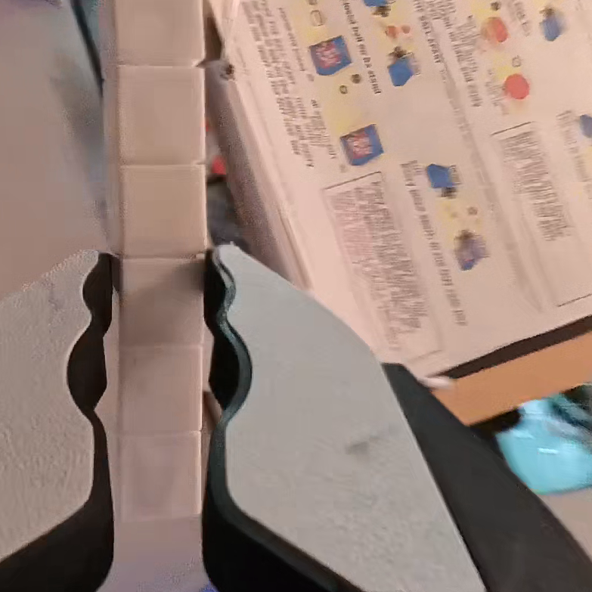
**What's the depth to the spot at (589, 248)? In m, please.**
The spot at (589, 248) appears at a camera distance of 0.482 m.

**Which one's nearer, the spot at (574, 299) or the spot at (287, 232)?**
Of the spot at (574, 299) and the spot at (287, 232), the one in front from the camera's view is the spot at (287, 232).

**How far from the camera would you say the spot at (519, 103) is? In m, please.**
From the lens, the spot at (519, 103) is about 0.474 m away.

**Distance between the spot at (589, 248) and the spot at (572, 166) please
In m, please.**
The vector from the spot at (589, 248) to the spot at (572, 166) has a length of 0.059 m.

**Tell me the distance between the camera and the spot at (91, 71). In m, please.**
From the lens, the spot at (91, 71) is about 0.456 m away.

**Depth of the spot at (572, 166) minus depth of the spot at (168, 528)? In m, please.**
The spot at (572, 166) sits deeper in the scene than the spot at (168, 528), by 0.146 m.

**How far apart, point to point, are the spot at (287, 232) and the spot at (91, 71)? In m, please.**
The distance from the spot at (287, 232) to the spot at (91, 71) is 0.214 m.

